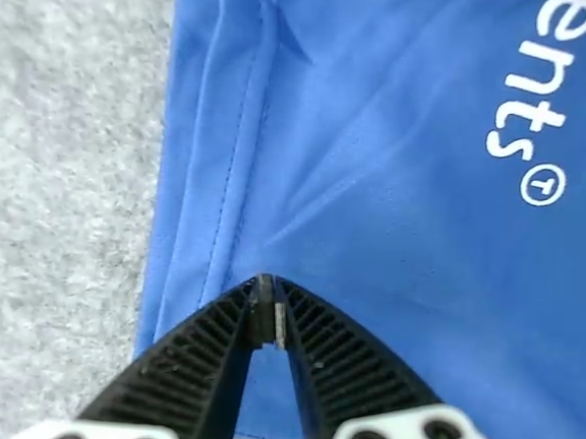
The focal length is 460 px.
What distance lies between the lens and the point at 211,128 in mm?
123

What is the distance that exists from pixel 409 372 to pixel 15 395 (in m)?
0.136

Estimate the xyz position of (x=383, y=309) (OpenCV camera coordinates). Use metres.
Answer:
(0.027, 0.027, 0.141)

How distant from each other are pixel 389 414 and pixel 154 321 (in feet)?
0.285

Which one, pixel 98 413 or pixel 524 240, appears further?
pixel 524 240

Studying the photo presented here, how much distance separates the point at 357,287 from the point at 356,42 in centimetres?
6.9

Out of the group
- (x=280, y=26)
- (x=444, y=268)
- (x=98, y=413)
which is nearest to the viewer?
(x=98, y=413)

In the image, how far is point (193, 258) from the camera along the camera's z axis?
0.436 ft

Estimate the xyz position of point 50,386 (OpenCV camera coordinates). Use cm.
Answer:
(-8.0, 5.5, 15.5)

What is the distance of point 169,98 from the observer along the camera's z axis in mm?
125

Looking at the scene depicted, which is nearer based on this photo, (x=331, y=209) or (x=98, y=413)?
(x=98, y=413)

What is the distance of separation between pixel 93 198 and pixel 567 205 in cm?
13.5

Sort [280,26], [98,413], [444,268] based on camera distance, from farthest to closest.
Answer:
1. [444,268]
2. [280,26]
3. [98,413]

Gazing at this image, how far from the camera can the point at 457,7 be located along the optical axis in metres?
0.117

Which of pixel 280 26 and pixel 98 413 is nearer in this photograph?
pixel 98 413

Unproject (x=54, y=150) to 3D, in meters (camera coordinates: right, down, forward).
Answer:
(-0.067, -0.019, 0.130)

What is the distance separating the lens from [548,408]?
0.148 metres

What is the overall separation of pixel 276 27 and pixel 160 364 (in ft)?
0.274

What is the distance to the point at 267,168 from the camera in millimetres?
127

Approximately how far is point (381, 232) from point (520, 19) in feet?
0.216

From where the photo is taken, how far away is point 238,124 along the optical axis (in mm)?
123

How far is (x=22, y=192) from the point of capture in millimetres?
134

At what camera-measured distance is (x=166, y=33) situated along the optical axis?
121 mm
